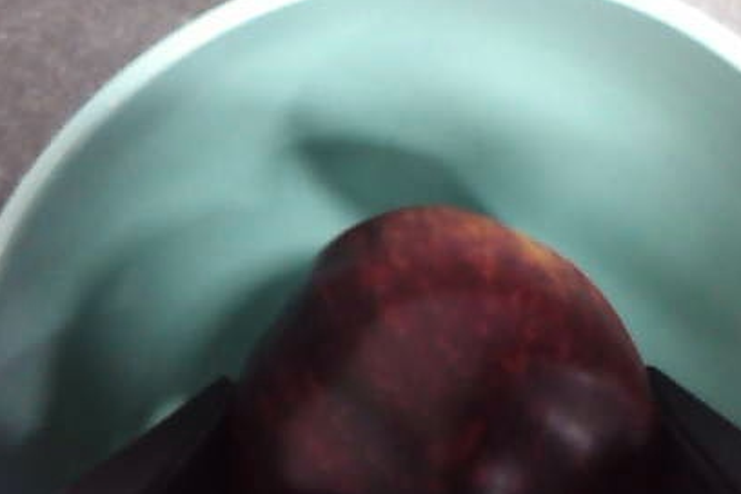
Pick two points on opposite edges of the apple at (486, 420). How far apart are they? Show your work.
Real size ≈ 5.3 cm
Edge pixels: (231, 420), (654, 420)
Size in the image = 654 - 231 = 423 px
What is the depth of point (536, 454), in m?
0.09
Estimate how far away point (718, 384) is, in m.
0.14
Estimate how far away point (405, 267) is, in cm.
10.0
